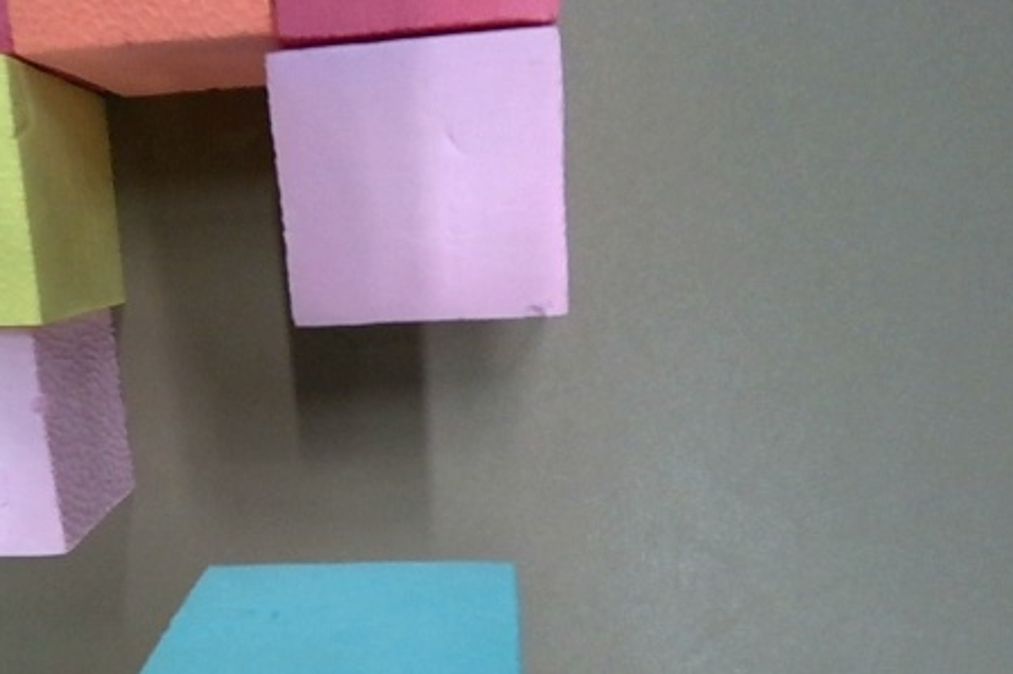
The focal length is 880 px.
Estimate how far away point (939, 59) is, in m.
0.224
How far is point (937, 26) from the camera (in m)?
0.222
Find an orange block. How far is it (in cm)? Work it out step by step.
Position in the image: (141, 7)
Edges: (10, 6), (270, 6)
Apparent size = 270 - 10 = 260 px
Physical size ≈ 5.8 cm
Depth = focal length * physical size / apparent size = 880 * 5.8 / 260 = 19.6 cm
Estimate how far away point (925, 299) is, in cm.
23.9
